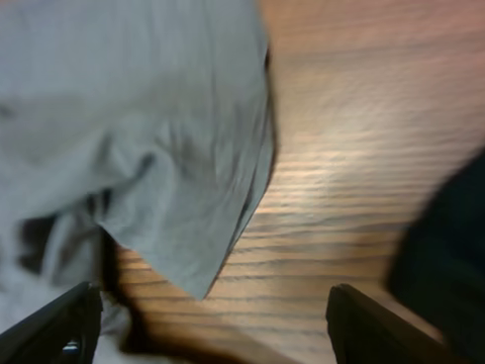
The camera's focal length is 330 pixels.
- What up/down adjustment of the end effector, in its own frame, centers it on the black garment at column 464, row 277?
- Down: 2.9 cm.
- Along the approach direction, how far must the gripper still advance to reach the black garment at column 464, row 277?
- About 4.4 cm.
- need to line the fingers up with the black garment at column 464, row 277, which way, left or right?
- Right.
